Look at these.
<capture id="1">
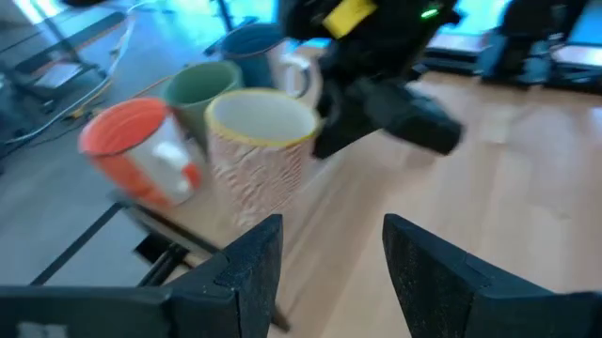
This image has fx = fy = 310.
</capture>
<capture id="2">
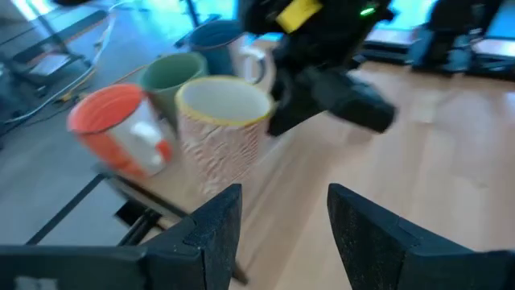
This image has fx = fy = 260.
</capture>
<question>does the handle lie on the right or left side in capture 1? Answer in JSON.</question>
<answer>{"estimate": "left"}</answer>
